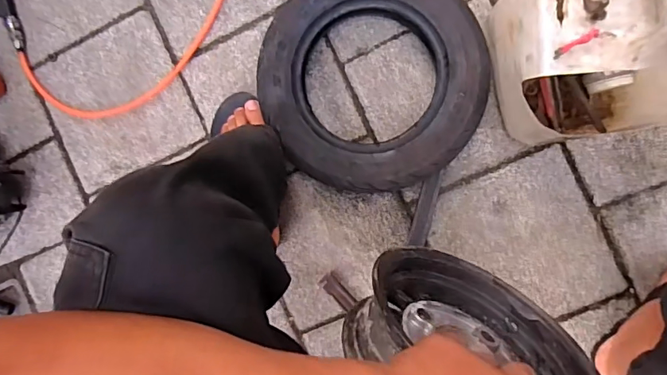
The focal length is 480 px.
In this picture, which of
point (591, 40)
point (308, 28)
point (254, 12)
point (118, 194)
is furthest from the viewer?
point (254, 12)

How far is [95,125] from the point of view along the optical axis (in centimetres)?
78.7

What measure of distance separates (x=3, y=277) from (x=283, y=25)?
2.327ft

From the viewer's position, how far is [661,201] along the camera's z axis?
74.8 centimetres

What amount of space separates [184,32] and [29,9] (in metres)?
0.28

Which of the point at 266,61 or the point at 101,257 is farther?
the point at 266,61

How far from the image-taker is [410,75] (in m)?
0.75

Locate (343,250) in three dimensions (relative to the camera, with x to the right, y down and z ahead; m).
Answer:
(0.013, 0.102, 0.792)

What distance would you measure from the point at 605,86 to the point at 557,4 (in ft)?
0.80

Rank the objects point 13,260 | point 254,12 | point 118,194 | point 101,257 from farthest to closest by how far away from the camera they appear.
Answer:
point 13,260, point 254,12, point 118,194, point 101,257

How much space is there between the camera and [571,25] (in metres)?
0.49

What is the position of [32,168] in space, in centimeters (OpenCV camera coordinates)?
(-53.5, -3.4, 80.5)

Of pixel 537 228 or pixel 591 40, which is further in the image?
pixel 537 228

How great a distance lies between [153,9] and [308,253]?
0.48 meters

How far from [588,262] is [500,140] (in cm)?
22.5

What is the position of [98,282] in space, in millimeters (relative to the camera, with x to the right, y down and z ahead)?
(-142, 57, 283)

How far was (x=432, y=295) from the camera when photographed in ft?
1.74

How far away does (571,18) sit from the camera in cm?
49.2

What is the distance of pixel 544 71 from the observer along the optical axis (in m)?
0.50

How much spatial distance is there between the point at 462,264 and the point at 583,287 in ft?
1.09

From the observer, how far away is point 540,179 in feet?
2.48

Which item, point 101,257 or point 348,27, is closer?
point 101,257

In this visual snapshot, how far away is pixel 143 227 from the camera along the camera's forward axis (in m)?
0.29
